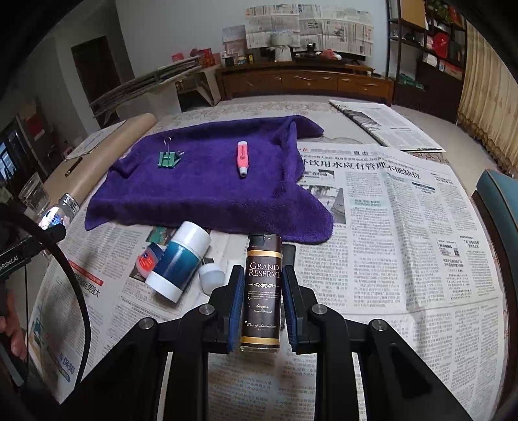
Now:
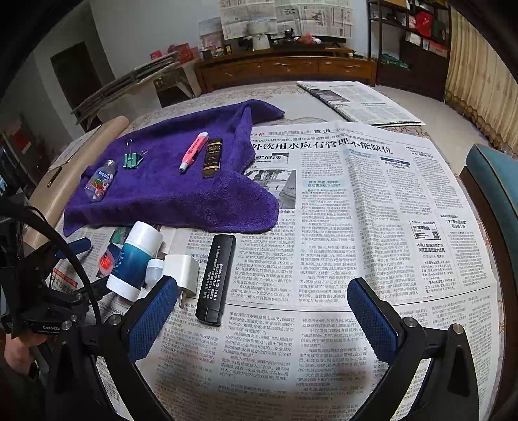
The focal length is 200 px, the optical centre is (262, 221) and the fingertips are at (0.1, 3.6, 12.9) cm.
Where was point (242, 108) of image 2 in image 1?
[289, 123]
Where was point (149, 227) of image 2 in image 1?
[199, 230]
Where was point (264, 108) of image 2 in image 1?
[307, 125]
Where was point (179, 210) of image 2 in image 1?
[236, 215]
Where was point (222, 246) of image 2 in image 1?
[285, 255]
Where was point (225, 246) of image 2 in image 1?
[287, 254]
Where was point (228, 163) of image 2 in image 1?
[289, 175]
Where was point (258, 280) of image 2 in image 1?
[318, 287]
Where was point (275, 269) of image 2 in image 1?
[332, 278]
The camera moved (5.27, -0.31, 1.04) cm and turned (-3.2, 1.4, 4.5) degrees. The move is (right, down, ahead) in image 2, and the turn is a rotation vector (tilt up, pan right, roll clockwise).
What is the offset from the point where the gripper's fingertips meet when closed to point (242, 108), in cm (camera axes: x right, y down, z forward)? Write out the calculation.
Same point in image 1: (289, 123)
Lens distortion: too large to triangulate
Depth ≈ 27.3 cm
Right of the camera ≈ -3.0 cm
Down from the camera ≈ -17.3 cm
From the fingertips = (right, down, depth) − fingertips = (-3.0, -17.3, 27.3) − (0.1, 3.6, 12.9) = (-3.1, -20.9, 14.4) cm
If I closed now, would that point be between the fingertips? no
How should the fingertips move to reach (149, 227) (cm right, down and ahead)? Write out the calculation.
Same point in image 1: (199, 230)
Lens distortion: too large to triangulate
Depth ≈ 17.5 cm
Right of the camera ≈ -11.2 cm
Down from the camera ≈ 0.6 cm
From the fingertips = (right, down, depth) − fingertips = (-11.2, 0.6, 17.5) − (0.1, 3.6, 12.9) = (-11.3, -3.0, 4.6) cm
If I closed now, would that point be between the fingertips? no
